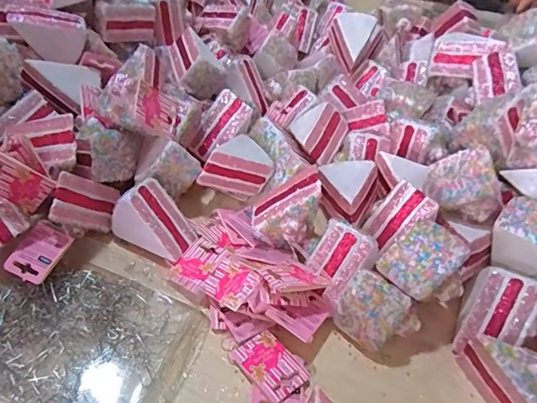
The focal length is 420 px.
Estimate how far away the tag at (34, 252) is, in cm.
43.5
